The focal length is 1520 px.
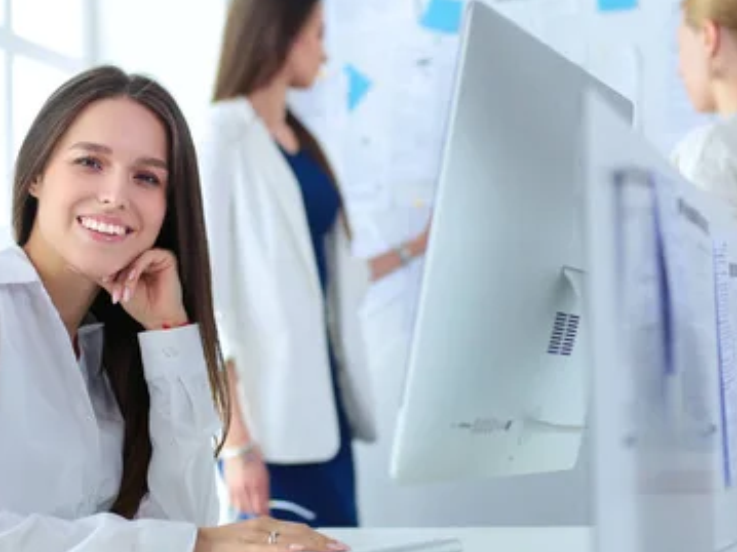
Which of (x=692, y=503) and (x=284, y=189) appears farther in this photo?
(x=284, y=189)

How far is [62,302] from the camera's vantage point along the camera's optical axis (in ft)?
6.05

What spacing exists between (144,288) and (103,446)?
0.66 ft

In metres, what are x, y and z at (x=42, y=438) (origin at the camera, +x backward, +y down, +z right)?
(-1.64, 0.17, -0.35)

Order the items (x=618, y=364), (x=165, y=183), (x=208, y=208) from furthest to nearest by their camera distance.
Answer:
(x=208, y=208) → (x=165, y=183) → (x=618, y=364)

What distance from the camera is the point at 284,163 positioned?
3180 millimetres

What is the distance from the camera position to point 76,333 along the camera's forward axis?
1876mm

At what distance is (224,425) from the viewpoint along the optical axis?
6.48ft

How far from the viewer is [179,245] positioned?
192cm

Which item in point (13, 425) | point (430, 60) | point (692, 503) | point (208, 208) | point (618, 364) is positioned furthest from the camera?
point (430, 60)

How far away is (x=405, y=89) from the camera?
12.8ft

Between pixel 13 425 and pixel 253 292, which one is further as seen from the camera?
pixel 253 292

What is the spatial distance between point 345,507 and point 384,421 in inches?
27.8

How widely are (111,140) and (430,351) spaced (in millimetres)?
830

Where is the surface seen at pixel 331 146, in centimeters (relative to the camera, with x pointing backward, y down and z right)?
(-397, -34, -10)

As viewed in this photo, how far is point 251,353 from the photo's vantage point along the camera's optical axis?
3.16 m

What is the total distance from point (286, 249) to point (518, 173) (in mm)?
1982

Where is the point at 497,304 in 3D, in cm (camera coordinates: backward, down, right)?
(-119, 2, 10)

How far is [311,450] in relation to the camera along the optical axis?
3.10m

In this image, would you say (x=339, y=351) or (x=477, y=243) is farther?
(x=339, y=351)

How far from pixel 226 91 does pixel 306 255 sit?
15.0 inches

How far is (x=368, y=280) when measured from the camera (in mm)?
3532

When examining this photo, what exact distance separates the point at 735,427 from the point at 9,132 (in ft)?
7.49
